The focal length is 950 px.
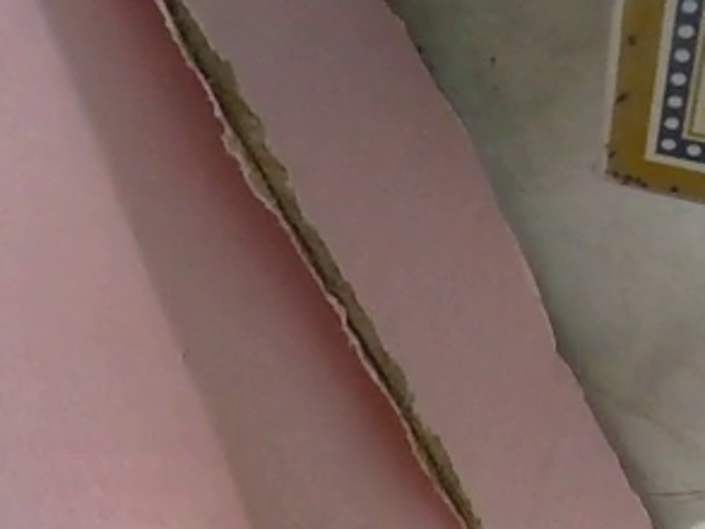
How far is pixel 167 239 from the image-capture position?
82mm

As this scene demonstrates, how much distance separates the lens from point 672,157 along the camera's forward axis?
0.081 m

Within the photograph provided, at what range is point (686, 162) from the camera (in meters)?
0.080

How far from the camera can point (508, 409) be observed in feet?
0.356

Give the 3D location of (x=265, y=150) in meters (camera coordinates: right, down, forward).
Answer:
(-0.008, -0.010, 0.085)

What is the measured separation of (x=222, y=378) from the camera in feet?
0.274

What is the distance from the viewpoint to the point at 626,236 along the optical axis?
11.0 cm

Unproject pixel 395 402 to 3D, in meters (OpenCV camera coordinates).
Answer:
(0.004, 0.014, 0.096)

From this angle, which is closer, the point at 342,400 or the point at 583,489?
the point at 342,400

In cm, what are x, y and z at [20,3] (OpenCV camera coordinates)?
(-2.8, -2.2, 7.9)

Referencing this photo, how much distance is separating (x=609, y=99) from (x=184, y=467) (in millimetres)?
50

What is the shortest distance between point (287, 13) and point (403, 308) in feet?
0.101

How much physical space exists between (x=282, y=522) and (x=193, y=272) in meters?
0.025

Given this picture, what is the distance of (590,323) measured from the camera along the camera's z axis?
0.397ft

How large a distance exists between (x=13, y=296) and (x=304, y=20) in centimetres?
4.1

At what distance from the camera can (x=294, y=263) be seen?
0.088m

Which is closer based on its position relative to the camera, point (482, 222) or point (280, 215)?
point (280, 215)

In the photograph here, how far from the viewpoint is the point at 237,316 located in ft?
0.279

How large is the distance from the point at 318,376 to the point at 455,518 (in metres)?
0.025

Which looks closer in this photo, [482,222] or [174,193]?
[174,193]
